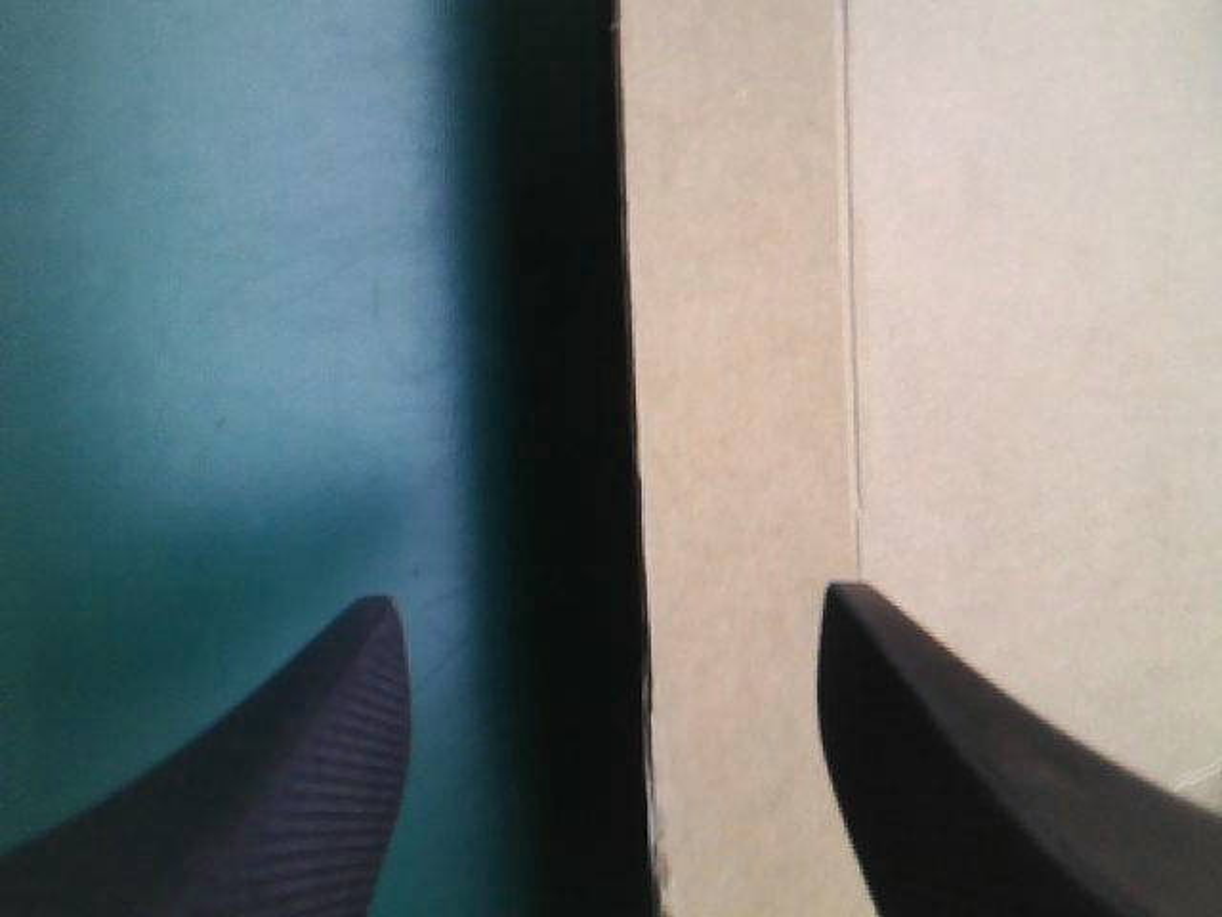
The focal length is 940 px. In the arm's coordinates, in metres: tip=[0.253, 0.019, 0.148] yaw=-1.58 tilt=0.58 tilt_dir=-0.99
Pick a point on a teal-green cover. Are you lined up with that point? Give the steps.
Teal-green cover: at (193, 287)
Going straight down, the gripper lands at: (416, 552)
Offset right in the image: about -0.039 m
Offset up in the image: about 0.054 m
Image right, in the arm's axes = (cos(yaw), sin(yaw)) = (cos(-1.58), sin(-1.58)) = (-0.009, -1.000)
Image up, in the arm's axes = (-sin(yaw), cos(yaw)) = (1.000, -0.009)
Move = offset right * image right + offset up * image up = -0.039 * (-0.009, -1.000) + 0.054 * (1.000, -0.009) = (0.054, 0.039) m
Goal = tip + move = (0.253, 0.019) + (0.054, 0.039) = (0.307, 0.058) m
Distance to move = sqrt(0.054^2 + 0.039^2) = 0.067 m
Lined up (within 0.02 m)? 0.067 >= 0.02, so no
